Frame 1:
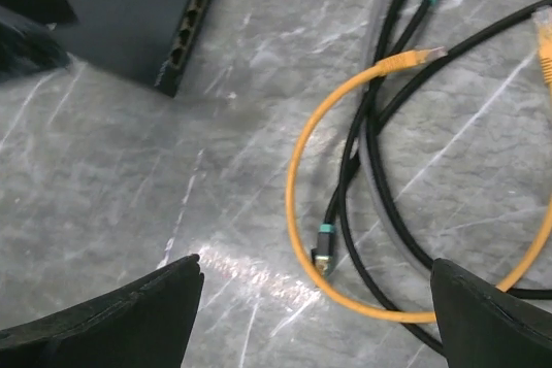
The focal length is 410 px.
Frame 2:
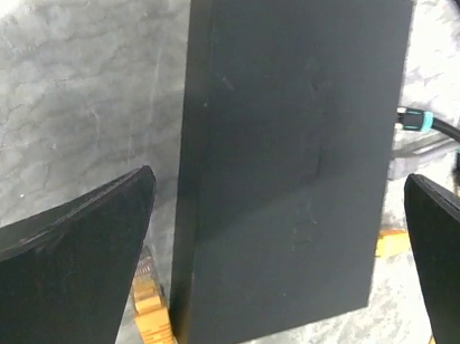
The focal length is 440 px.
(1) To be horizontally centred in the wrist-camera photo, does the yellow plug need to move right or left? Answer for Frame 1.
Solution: left
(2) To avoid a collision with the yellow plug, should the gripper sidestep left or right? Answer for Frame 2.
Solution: right
